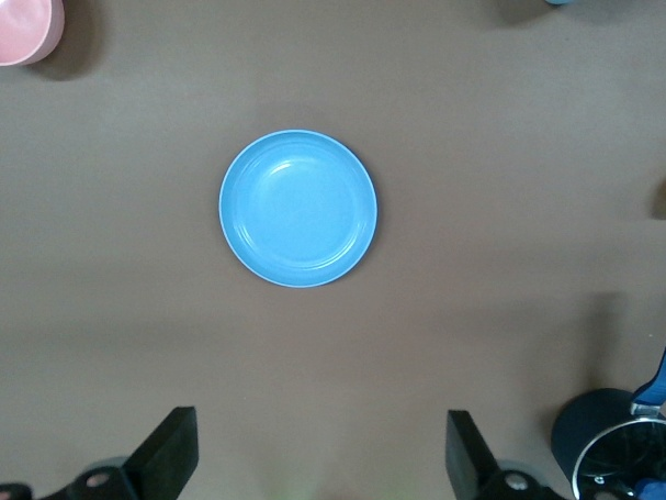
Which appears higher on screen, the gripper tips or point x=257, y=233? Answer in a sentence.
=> Point x=257, y=233 is higher in the picture.
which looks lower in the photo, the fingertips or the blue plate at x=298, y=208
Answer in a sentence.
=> In the photo, the fingertips appear lower than the blue plate at x=298, y=208.
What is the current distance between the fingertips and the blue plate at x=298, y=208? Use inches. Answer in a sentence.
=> The straight-line distance between the gripper tips and the blue plate is 16.3 inches.
